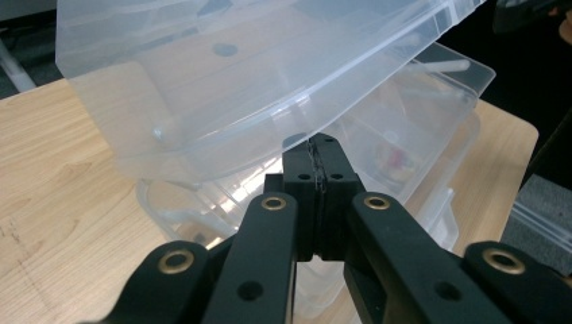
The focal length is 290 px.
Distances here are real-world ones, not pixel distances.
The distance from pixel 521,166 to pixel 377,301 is 48.2 cm.
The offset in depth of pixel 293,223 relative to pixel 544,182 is -127.5 cm.
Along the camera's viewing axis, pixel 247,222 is 7.0 cm out.
